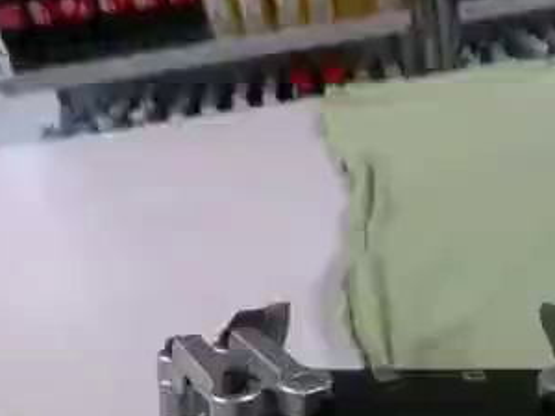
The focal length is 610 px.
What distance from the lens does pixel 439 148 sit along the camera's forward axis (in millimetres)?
444

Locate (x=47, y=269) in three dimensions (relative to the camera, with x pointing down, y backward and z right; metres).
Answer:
(0.038, -0.419, -0.143)

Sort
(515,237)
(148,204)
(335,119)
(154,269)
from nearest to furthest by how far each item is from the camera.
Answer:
1. (515,237)
2. (154,269)
3. (148,204)
4. (335,119)

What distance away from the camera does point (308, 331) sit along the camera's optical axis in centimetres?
30.8

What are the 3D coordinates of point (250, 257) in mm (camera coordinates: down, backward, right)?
(29, -377, -14)

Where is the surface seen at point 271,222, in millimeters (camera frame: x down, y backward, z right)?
(9, -406, -3)

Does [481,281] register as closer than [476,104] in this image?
Yes

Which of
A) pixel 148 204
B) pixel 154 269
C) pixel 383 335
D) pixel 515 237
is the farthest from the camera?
pixel 148 204

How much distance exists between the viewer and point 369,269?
13.11 inches

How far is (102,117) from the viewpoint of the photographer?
1.40 m

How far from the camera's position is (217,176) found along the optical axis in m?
0.48

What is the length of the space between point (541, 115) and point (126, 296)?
32.8 centimetres

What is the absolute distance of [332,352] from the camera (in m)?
0.29

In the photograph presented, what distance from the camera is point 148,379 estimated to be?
307 millimetres

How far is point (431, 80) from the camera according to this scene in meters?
0.57

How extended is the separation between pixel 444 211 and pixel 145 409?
0.653 ft

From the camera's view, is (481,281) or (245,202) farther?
(245,202)

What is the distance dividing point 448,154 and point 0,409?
1.012ft

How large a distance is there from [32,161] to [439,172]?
0.38m

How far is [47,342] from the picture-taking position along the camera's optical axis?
35.1 centimetres

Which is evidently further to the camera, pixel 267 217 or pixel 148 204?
pixel 148 204

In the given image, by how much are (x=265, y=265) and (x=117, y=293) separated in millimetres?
87

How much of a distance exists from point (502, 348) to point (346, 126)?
0.29 metres
